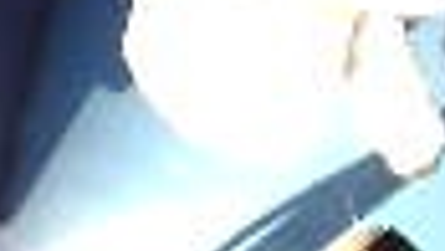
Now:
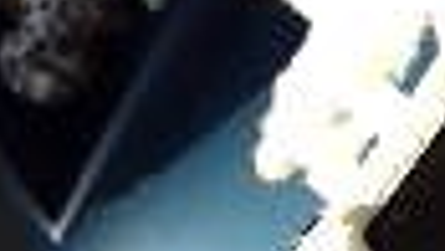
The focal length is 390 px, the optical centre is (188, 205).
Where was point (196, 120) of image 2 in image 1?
[27, 152]
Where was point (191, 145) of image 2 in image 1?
[31, 184]
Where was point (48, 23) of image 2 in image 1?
out of view
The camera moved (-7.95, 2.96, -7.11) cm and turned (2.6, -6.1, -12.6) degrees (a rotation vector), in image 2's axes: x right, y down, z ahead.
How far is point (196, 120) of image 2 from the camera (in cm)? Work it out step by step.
Same point in image 1: (27, 152)
Lens distortion: too large to triangulate
Depth ≈ 33.3 cm
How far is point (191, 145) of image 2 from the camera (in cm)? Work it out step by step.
Same point in image 1: (31, 184)
Lens distortion: too large to triangulate
Depth ≈ 34.1 cm
